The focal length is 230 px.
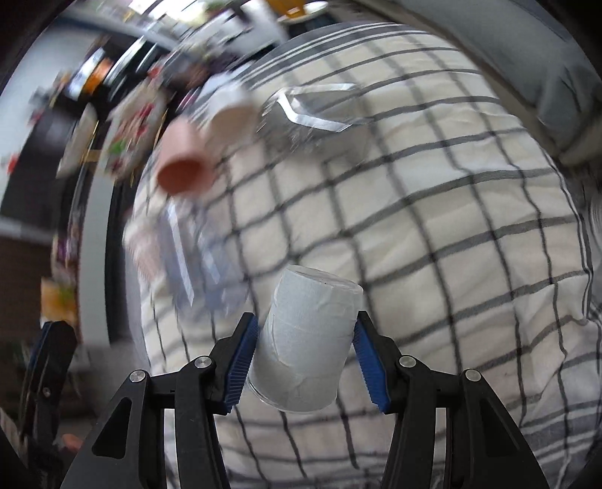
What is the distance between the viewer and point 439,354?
0.15m

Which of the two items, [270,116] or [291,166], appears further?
[291,166]

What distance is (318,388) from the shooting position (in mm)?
98

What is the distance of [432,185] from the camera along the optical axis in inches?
6.40

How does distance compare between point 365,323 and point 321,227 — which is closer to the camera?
point 365,323

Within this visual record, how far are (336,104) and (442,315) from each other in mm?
184

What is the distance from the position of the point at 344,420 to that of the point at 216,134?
12.29 inches

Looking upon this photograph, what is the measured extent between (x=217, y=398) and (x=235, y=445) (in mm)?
237

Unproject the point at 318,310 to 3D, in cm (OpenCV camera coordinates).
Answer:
(0.6, 2.3, 9.9)

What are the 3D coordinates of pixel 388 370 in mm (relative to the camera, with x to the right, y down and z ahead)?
(30, 40, 72)

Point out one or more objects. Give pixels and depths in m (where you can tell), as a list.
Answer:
- pink cup [184,161]: 0.228 m
- clear cup [312,113]

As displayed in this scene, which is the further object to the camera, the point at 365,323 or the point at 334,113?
the point at 334,113

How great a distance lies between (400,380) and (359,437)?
0.15 metres

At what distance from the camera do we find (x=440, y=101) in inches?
6.51

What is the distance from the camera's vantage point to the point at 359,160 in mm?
195

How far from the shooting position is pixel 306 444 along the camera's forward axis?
0.17m

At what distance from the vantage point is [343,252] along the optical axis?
0.626 ft

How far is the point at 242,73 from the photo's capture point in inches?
11.29
